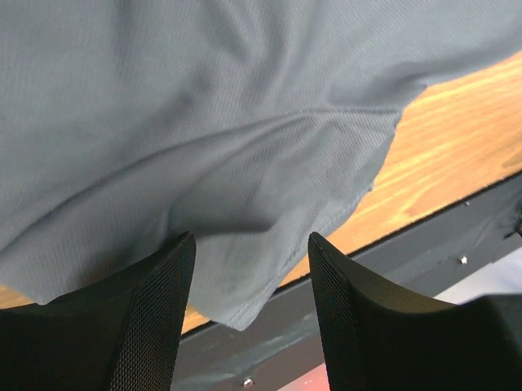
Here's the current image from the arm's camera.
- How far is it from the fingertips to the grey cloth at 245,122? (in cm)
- 5.3 centimeters
